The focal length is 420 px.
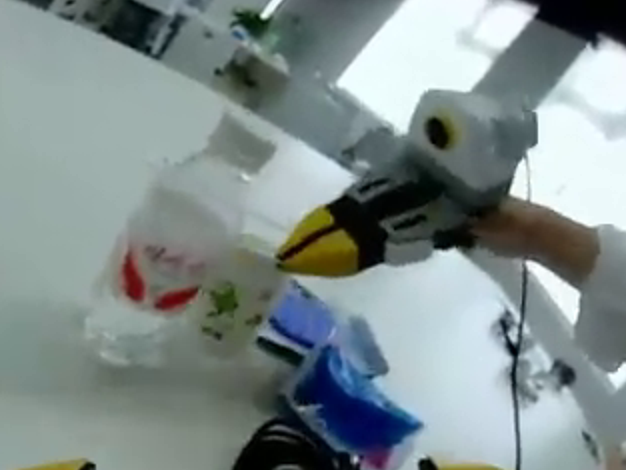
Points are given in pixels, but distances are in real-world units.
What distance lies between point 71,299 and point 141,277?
96 millimetres

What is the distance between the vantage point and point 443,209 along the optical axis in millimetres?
283

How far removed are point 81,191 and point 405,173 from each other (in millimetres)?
296

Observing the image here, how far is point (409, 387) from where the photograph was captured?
513mm

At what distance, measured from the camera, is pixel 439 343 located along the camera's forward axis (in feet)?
2.361

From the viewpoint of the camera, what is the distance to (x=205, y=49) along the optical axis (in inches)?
113.78

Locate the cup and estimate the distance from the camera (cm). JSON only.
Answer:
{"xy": [231, 317], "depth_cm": 28.7}

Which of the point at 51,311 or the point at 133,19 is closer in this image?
the point at 51,311

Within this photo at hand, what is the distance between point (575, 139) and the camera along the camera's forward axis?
2498mm

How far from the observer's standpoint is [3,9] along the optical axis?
0.620 metres

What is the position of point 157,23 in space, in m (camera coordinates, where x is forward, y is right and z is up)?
(2.393, -0.946, 1.418)

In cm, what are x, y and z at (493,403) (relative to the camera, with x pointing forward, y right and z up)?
(70.1, 34.8, -29.8)

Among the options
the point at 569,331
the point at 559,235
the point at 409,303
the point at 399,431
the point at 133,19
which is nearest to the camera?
the point at 559,235

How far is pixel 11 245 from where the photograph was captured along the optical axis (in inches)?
10.12

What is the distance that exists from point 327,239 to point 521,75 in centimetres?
342.7

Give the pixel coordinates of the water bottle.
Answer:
[169,263]

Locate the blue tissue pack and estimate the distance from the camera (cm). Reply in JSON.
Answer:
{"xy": [345, 399], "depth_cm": 34.7}

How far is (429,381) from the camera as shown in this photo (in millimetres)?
573

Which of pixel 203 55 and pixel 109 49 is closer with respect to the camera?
pixel 109 49

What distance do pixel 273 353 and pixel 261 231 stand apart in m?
0.220
